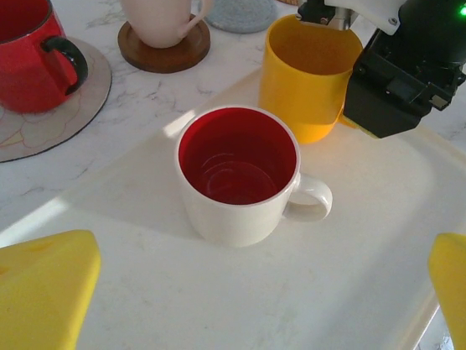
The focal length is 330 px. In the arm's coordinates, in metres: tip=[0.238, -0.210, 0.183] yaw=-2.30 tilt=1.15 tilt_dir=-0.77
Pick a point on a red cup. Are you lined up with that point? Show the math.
Red cup: pixel (27, 48)
Where the gripper would land, going straight down: (240, 329)
Offset right in the picture: about -0.188 m
Offset up in the picture: about 0.188 m
Picture right, in the arm's axes = (cos(yaw), sin(yaw)) = (cos(-2.30), sin(-2.30)) = (-0.666, -0.746)
Picture up, in the arm's axes = (-sin(yaw), cos(yaw)) = (0.746, -0.666)
Move = offset right * picture right + offset up * picture up = -0.188 * (-0.666, -0.746) + 0.188 * (0.746, -0.666) = (0.265, 0.015) m
Goal = tip + move = (0.238, -0.210) + (0.265, 0.015) = (0.503, -0.195) m
Distance to move = sqrt(0.265^2 + 0.015^2) = 0.265 m
Lined up (within 0.02 m)? 0.265 >= 0.02, so no
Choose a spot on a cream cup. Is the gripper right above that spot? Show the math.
Cream cup: pixel (232, 220)
Where the gripper would land, going straight down: (240, 329)
Offset right in the picture: about -0.010 m
Offset up in the picture: about 0.055 m
Picture right, in the arm's axes = (cos(yaw), sin(yaw)) = (cos(-2.30), sin(-2.30)) = (-0.666, -0.746)
Picture up, in the arm's axes = (-sin(yaw), cos(yaw)) = (0.746, -0.666)
Move = offset right * picture right + offset up * picture up = -0.010 * (-0.666, -0.746) + 0.055 * (0.746, -0.666) = (0.048, -0.029) m
Goal = tip + move = (0.238, -0.210) + (0.048, -0.029) = (0.286, -0.239) m
Distance to move = sqrt(0.048^2 + (-0.029)^2) = 0.056 m
Lined up (within 0.02 m)? 0.056 >= 0.02, so no
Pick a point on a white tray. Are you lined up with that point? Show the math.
White tray: pixel (387, 225)
Where the gripper would land, going straight down: (240, 329)
Offset right in the picture: about 0.125 m
Offset up in the picture: about 0.084 m
Picture right, in the arm's axes = (cos(yaw), sin(yaw)) = (cos(-2.30), sin(-2.30)) = (-0.666, -0.746)
Picture up, in the arm's axes = (-sin(yaw), cos(yaw)) = (0.746, -0.666)
Move = offset right * picture right + offset up * picture up = 0.125 * (-0.666, -0.746) + 0.084 * (0.746, -0.666) = (-0.021, -0.149) m
Goal = tip + move = (0.238, -0.210) + (-0.021, -0.149) = (0.217, -0.359) m
Distance to move = sqrt((-0.021)^2 + (-0.149)^2) = 0.150 m
Lined up (within 0.02 m)? 0.150 >= 0.02, so no
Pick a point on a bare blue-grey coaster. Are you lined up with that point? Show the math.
Bare blue-grey coaster: pixel (240, 8)
Where the gripper would land, going straight down: (240, 329)
Offset right in the picture: about -0.019 m
Offset up in the picture: about 0.385 m
Picture right, in the arm's axes = (cos(yaw), sin(yaw)) = (cos(-2.30), sin(-2.30)) = (-0.666, -0.746)
Picture up, in the arm's axes = (-sin(yaw), cos(yaw)) = (0.746, -0.666)
Move = offset right * picture right + offset up * picture up = -0.019 * (-0.666, -0.746) + 0.385 * (0.746, -0.666) = (0.300, -0.242) m
Goal = tip + move = (0.238, -0.210) + (0.300, -0.242) = (0.538, -0.452) m
Distance to move = sqrt(0.300^2 + (-0.242)^2) = 0.385 m
Lined up (within 0.02 m)? 0.385 >= 0.02, so no
